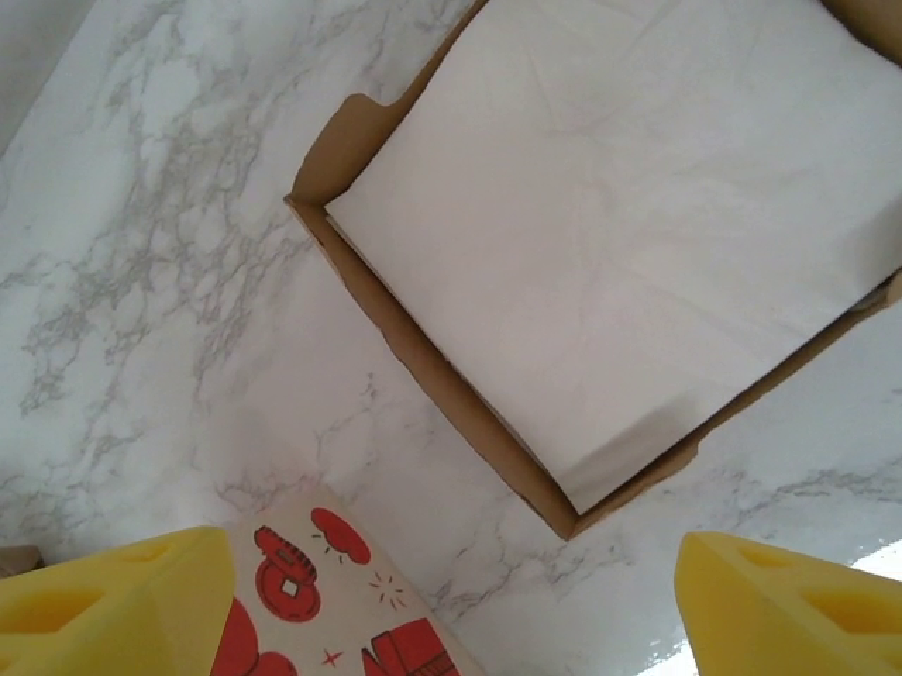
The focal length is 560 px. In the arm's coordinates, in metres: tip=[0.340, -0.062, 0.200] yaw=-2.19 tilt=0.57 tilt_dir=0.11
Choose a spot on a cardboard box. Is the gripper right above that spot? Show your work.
Cardboard box: at (361, 126)
Where the gripper would land: (600, 421)
Error right in the picture ≈ -0.111 m
Error up in the picture ≈ 0.137 m
Picture right, in the arm's axes = (cos(yaw), sin(yaw)) = (cos(-2.19), sin(-2.19)) = (-0.580, -0.814)
Picture up, in the arm's axes = (-sin(yaw), cos(yaw)) = (0.814, -0.580)
Move = error right × picture right + error up × picture up = -0.111 × (-0.580, -0.814) + 0.137 × (0.814, -0.580) = (0.176, 0.011) m
Goal = tip + move = (0.340, -0.062) + (0.176, 0.011) = (0.516, -0.051) m
Length of the move = √(0.176² + 0.011²) = 0.176 m
Lined up (within 0.02 m)? 0.176 ≥ 0.02, so no
